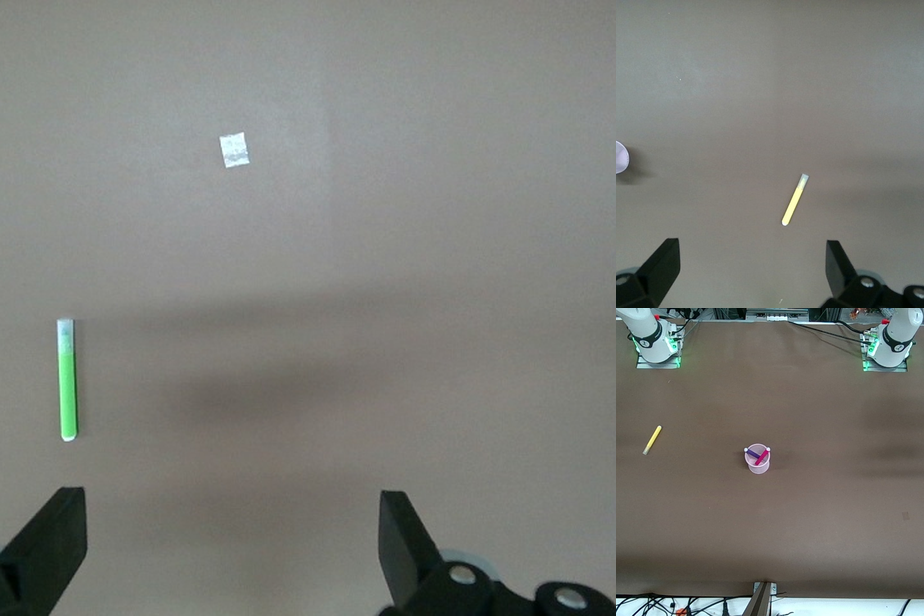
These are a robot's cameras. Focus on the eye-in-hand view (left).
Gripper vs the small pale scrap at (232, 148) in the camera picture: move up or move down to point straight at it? up
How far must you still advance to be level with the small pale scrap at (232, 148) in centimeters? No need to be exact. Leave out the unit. 34
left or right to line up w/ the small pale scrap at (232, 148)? left
